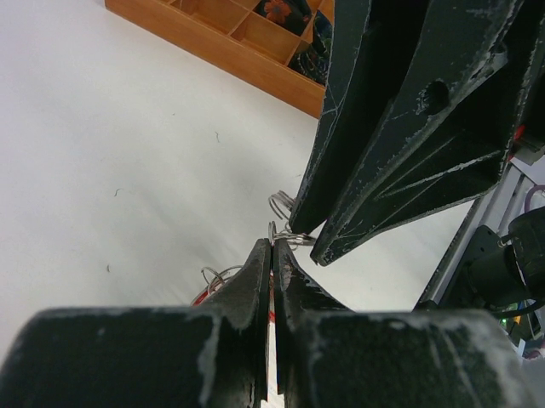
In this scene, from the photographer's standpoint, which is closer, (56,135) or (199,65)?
(56,135)

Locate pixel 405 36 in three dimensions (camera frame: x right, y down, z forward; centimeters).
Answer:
(4.3, -5.6, 11.0)

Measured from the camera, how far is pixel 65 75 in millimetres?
376

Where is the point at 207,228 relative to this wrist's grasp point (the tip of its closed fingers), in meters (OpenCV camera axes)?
(-0.070, 0.006, 0.193)

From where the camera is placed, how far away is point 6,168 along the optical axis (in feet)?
0.993

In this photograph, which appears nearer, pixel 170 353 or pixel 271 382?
pixel 170 353

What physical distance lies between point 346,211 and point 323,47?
391 mm

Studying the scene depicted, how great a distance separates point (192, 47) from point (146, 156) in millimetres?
195

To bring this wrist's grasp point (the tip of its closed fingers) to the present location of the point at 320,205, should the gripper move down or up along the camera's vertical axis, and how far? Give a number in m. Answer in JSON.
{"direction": "up", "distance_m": 0.018}

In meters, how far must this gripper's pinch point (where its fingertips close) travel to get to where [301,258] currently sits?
0.219

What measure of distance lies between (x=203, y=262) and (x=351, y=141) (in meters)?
0.233

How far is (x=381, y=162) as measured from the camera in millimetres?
109

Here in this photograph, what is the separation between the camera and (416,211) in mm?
138

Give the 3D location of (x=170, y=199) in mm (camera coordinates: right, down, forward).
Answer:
(-111, -4, 345)

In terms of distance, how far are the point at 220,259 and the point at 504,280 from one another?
316 mm

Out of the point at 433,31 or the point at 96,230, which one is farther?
the point at 96,230

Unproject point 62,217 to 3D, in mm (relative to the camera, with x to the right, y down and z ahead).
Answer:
(-195, 12, 299)

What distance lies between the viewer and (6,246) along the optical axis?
27.2 centimetres

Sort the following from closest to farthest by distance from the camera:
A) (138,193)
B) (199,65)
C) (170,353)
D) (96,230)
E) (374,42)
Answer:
(170,353) → (374,42) → (96,230) → (138,193) → (199,65)

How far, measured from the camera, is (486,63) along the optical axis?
83 millimetres

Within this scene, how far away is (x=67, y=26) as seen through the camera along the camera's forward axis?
0.413 m

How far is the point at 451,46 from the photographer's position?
0.270ft

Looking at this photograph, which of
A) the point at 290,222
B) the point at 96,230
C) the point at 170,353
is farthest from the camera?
the point at 96,230

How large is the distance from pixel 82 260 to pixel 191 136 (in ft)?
0.595

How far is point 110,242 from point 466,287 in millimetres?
406

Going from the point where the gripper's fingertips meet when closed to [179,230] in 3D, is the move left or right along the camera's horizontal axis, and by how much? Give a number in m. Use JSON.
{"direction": "left", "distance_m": 0.095}

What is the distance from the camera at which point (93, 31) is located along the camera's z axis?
424 mm
